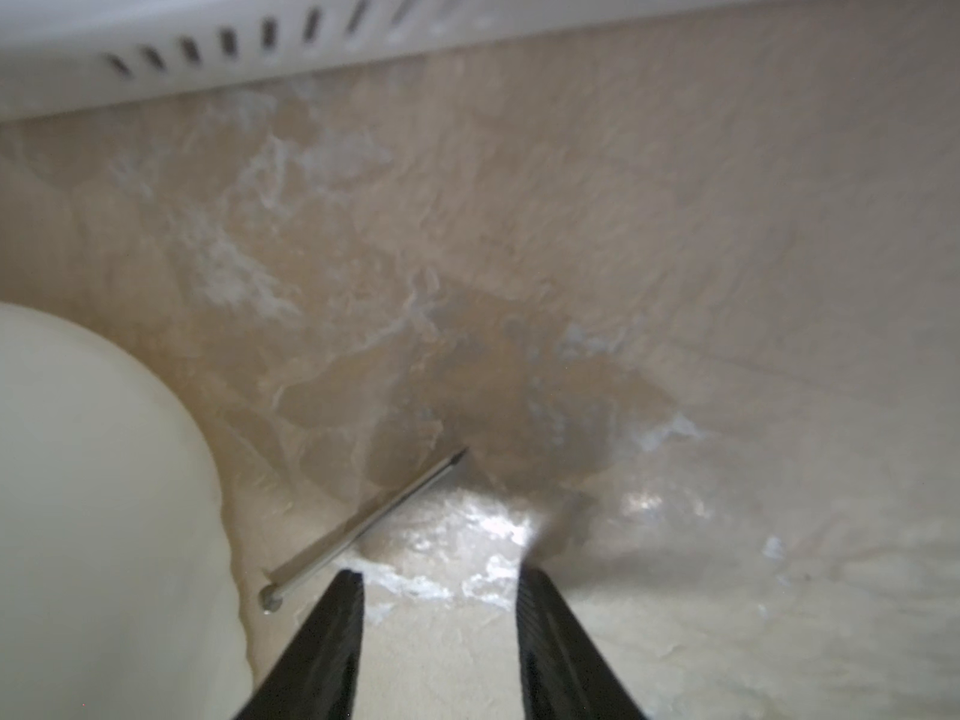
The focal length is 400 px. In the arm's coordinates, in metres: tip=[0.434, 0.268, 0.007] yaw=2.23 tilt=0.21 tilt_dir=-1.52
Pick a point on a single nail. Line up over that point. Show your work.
Single nail: at (362, 525)
Going straight down, the gripper lands at: (446, 570)
Error right in the picture ≈ -0.021 m
Error up in the picture ≈ 0.009 m
Picture right, in the arm's axes = (cos(yaw), sin(yaw)) = (cos(2.23), sin(2.23)) = (-0.612, 0.790)
Picture up, in the arm's axes = (-sin(yaw), cos(yaw)) = (-0.790, -0.612)
Move = error right × picture right + error up × picture up = -0.021 × (-0.612, 0.790) + 0.009 × (-0.790, -0.612) = (0.006, -0.022) m
Target = tip + move = (0.434, 0.268) + (0.006, -0.022) = (0.440, 0.246) m
Length of the move = √(0.006² + (-0.022)²) = 0.023 m
Lined up before the move (within 0.02 m)? 0.023 ≥ 0.02, so no
